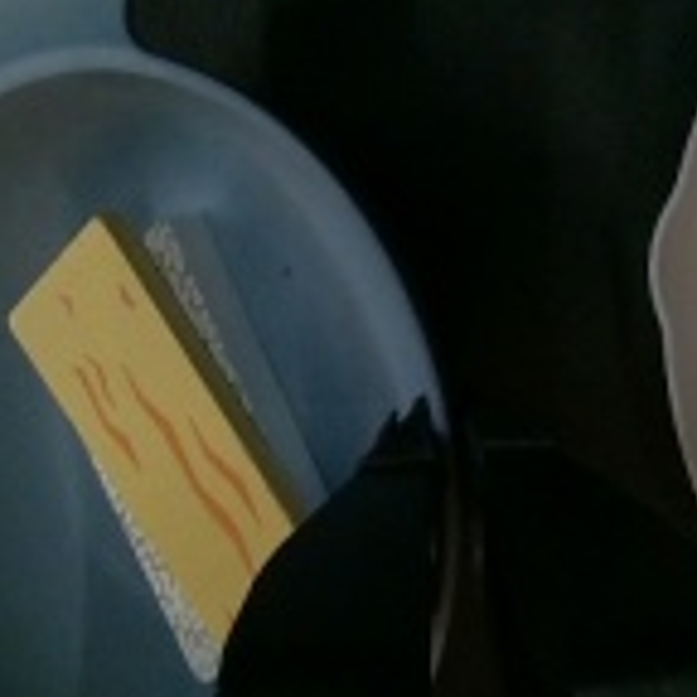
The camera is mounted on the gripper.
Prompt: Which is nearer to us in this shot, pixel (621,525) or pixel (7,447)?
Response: Pixel (621,525).

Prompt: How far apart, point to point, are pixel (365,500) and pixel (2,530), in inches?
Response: ~3.9 inches.

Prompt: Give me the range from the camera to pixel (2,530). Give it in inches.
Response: ~6.5 inches.

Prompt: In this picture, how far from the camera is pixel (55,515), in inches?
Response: ~6.6 inches.

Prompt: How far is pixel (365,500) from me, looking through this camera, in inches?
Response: ~4.0 inches.

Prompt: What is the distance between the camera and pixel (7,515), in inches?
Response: ~6.5 inches.

